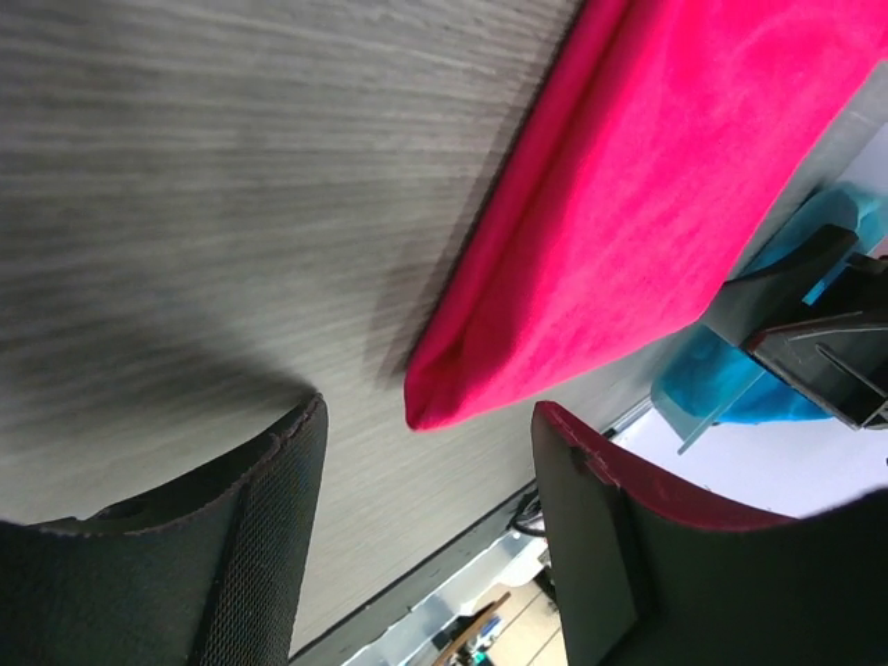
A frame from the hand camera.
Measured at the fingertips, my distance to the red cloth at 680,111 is 4 inches.
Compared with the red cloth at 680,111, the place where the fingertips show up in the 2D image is lower.
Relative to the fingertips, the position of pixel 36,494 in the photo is lower.
